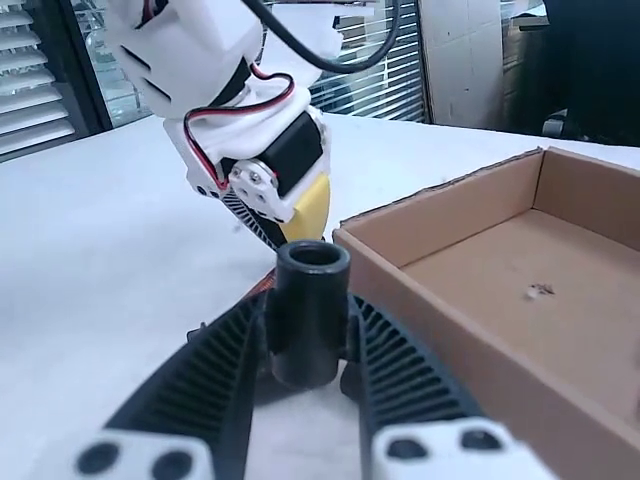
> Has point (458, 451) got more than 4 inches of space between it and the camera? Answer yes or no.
no
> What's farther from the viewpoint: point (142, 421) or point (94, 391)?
point (94, 391)
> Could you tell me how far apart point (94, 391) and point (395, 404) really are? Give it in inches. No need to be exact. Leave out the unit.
7
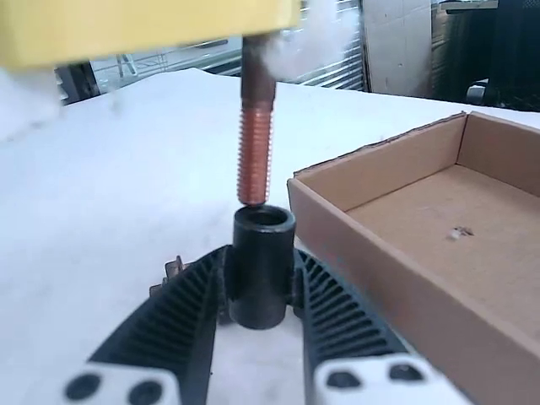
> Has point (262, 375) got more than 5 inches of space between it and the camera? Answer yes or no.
yes
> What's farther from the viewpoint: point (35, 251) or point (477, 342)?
point (35, 251)
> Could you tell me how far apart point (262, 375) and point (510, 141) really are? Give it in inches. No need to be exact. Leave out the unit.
9
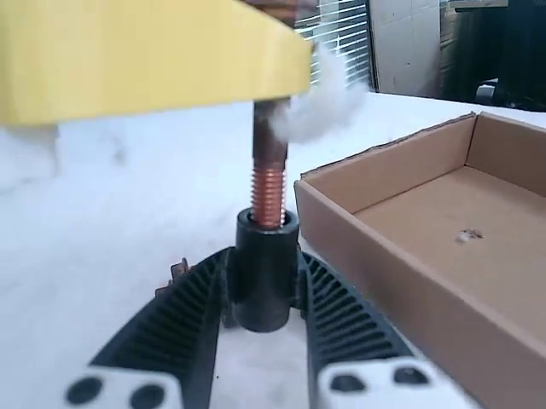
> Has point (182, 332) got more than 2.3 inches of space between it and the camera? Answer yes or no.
yes
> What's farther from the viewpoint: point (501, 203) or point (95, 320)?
point (501, 203)
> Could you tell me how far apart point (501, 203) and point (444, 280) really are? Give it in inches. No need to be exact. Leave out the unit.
5
